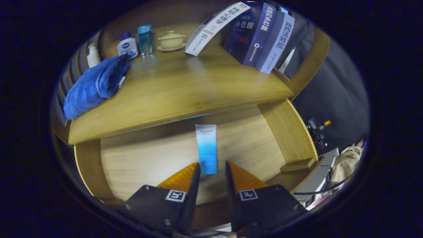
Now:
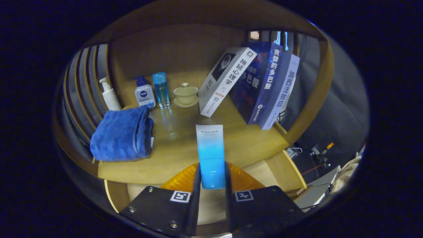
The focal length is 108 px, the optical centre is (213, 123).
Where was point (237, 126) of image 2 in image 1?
[229, 64]
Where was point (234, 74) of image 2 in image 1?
[225, 16]
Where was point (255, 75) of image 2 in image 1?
[250, 20]
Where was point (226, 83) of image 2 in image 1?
[216, 22]
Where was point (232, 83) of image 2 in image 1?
[224, 24]
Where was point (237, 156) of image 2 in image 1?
[229, 90]
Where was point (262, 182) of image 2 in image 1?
[262, 142]
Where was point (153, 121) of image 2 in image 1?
[130, 66]
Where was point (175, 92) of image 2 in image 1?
[159, 38]
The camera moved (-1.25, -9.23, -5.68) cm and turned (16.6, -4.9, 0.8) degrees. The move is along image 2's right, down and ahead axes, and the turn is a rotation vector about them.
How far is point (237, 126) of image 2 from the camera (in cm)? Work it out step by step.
Match in image 1: (229, 64)
Lens distortion: too large to triangulate
Depth ≈ 29.2 cm
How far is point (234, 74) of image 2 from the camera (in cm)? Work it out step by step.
Match in image 1: (225, 16)
Lens distortion: too large to triangulate
Depth ≈ 22.8 cm
